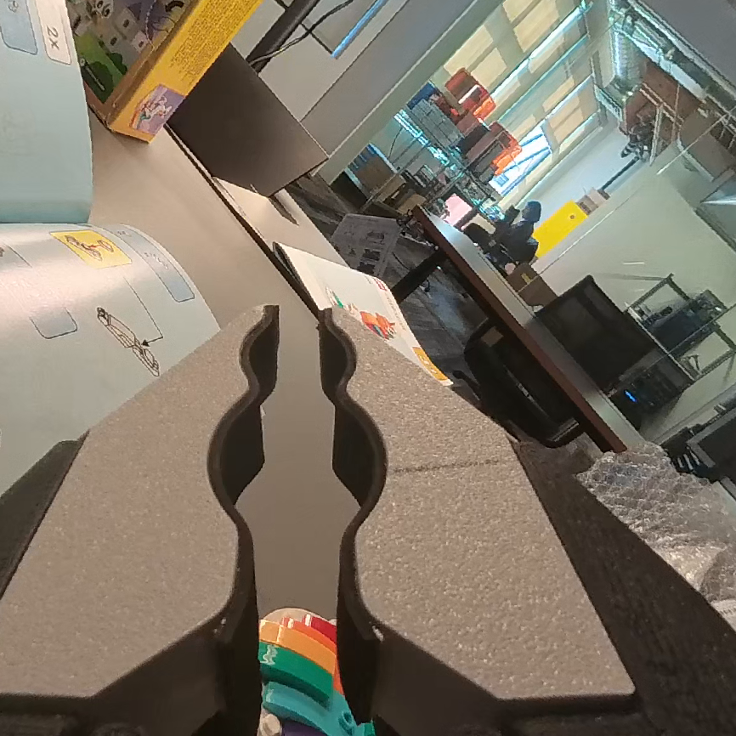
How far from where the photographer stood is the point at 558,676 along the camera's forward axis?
0.068 m

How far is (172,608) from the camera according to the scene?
0.071 metres

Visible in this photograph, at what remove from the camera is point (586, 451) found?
4.334m

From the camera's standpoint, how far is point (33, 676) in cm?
6.3

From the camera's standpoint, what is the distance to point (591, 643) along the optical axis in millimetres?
71

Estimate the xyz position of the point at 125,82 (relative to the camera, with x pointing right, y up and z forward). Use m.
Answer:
(-0.145, 0.167, 0.390)

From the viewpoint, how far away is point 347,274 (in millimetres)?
570

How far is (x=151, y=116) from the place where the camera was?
0.419 metres

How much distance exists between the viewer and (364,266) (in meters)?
2.545

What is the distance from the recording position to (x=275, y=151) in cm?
59.5
